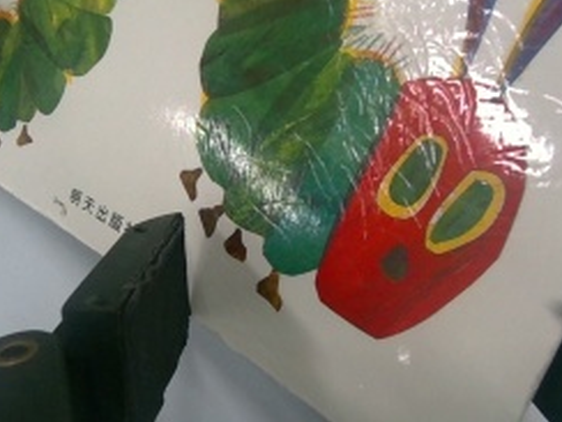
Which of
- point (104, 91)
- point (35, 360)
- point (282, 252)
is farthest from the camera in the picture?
point (104, 91)

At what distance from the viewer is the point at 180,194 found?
0.096 m

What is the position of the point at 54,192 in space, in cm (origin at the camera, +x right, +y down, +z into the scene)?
(-5.3, -0.4, 11.8)

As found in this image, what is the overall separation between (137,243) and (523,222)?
6.0 cm

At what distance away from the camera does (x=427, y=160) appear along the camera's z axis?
0.247 feet

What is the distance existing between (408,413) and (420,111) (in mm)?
46

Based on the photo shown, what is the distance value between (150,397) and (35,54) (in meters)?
0.092

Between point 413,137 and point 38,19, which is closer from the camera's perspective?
point 413,137

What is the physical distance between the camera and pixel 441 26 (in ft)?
0.248

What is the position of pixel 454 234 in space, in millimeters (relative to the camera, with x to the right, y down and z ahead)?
(26, 3, 73)

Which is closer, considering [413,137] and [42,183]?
[413,137]

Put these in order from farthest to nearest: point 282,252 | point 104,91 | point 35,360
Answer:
1. point 104,91
2. point 282,252
3. point 35,360

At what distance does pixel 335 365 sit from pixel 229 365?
0.172ft

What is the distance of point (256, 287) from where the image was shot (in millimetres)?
87

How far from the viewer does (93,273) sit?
0.074 m

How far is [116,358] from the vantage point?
2.59 inches

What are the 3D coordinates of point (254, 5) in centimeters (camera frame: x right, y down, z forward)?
(-0.5, -3.6, 9.0)

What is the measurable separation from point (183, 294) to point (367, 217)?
35 millimetres

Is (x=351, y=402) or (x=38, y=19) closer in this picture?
(x=351, y=402)

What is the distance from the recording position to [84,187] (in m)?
0.110

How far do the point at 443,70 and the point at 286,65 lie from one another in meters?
0.026

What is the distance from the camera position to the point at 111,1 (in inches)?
4.18

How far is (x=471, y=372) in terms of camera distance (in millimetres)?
72
